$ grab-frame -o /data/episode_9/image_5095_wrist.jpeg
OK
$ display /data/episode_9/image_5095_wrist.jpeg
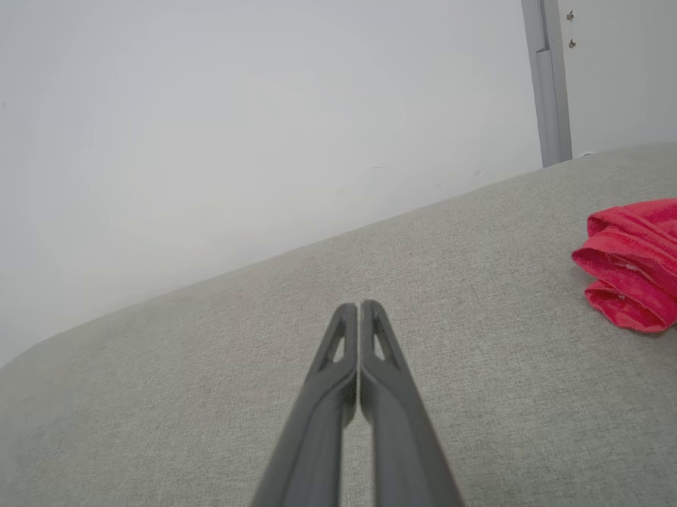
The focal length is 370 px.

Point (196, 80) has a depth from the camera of 0.538 m.
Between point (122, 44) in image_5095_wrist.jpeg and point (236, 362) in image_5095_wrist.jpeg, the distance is 0.474 m.
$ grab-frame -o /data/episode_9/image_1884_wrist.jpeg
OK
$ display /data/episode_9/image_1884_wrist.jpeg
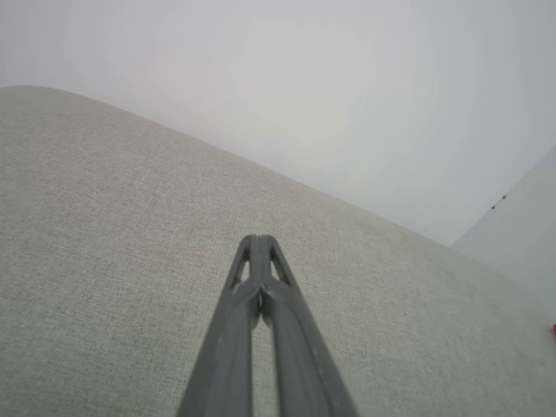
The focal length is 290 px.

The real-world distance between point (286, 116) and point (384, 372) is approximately 0.498 m.
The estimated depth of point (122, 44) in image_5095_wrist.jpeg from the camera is 0.509 m.
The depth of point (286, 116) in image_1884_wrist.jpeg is 0.608 m.
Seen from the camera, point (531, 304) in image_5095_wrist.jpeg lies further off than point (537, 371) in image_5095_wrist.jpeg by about 0.038 m.
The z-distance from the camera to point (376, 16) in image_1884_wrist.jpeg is 0.516 m.
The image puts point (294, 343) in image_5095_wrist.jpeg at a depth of 0.321 m.
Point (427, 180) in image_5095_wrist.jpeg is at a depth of 0.610 m.
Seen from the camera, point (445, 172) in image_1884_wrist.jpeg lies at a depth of 0.712 m.
